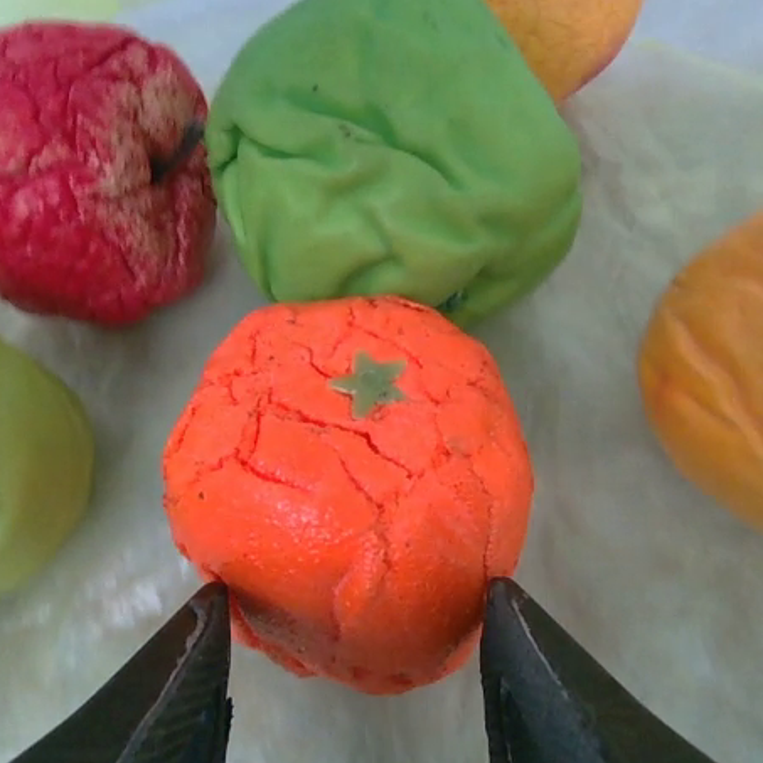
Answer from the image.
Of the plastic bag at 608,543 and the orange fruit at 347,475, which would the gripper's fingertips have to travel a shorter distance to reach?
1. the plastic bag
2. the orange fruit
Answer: 2
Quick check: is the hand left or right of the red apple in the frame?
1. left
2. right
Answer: 2
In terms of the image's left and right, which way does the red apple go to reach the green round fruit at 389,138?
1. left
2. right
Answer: 2
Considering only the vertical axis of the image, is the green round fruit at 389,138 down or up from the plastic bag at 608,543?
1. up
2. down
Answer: 1
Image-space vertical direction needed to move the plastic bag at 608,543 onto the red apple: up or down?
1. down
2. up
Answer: 2
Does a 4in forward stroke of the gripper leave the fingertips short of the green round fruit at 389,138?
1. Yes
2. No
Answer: 2
